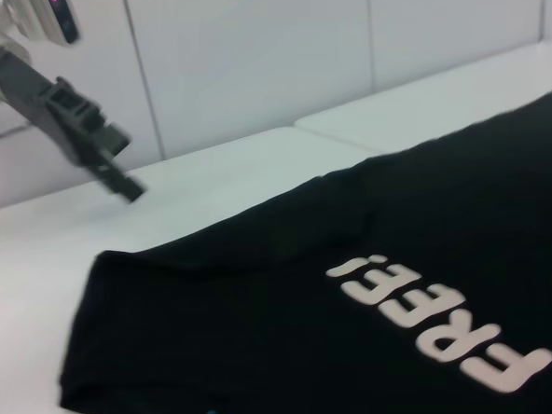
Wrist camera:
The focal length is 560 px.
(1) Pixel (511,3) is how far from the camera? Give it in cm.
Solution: It's 109.5 centimeters away.
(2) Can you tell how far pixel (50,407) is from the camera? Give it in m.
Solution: About 0.368 meters.
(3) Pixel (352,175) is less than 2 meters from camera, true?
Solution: yes
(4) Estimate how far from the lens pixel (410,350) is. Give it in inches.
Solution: Depth: 14.1 inches.
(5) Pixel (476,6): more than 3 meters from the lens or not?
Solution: no
